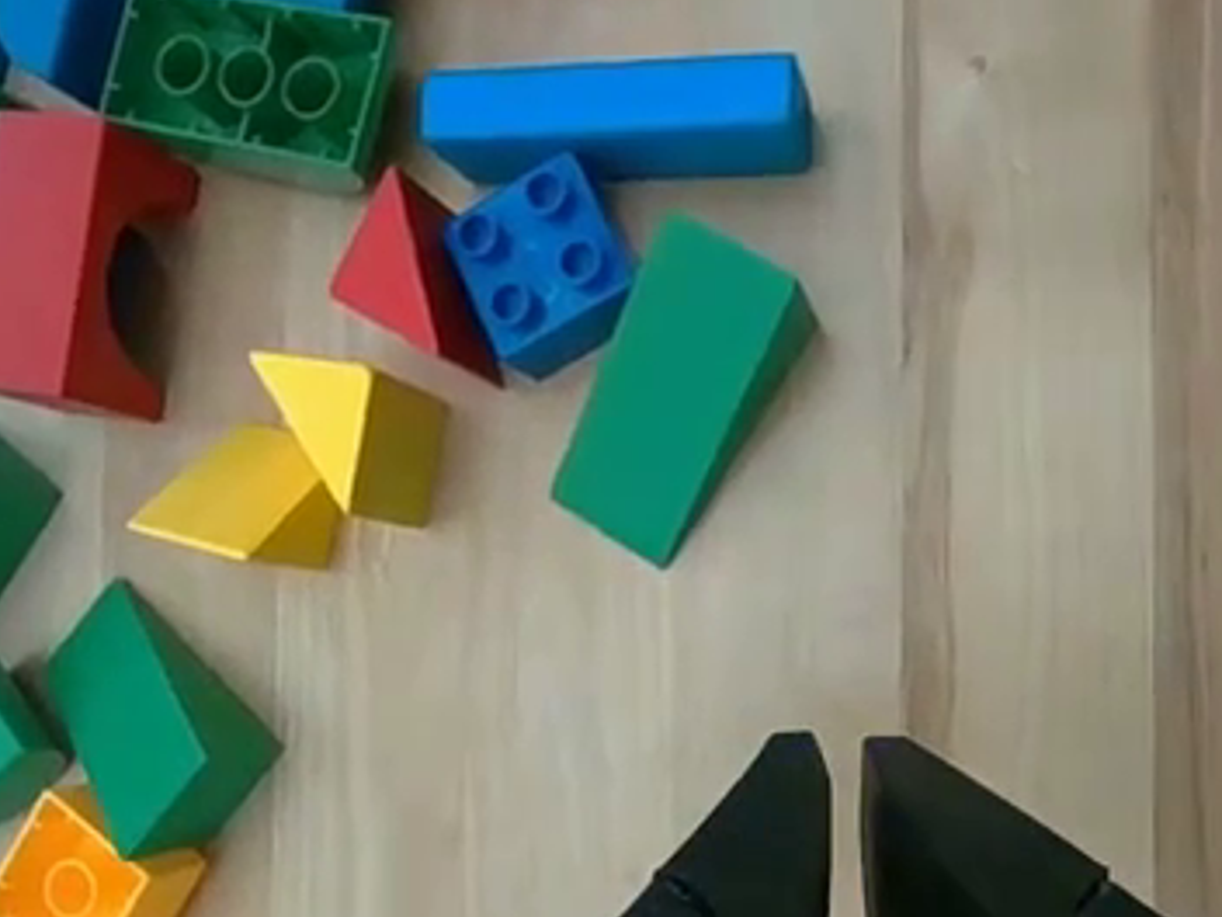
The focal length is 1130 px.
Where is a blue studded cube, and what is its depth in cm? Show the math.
Pixel: (532, 265)
Endpoints: (503, 186), (586, 351)
Apparent span = √((586 - 503)² + (351 - 186)²) = 185 px
True span ≈ 3.6 cm
Depth = focal length × true span / apparent span = 1130 × 3.6 / 185 = 22.0 cm
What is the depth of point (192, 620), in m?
0.259
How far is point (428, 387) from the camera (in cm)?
24.8
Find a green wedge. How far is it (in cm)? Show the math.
Pixel: (685, 387)
Endpoints: (597, 525), (754, 250)
Apparent span = √((754 - 597)² + (525 - 250)²) = 317 px
True span ≈ 6.3 cm
Depth = focal length × true span / apparent span = 1130 × 6.3 / 317 = 22.5 cm
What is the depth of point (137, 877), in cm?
24.0
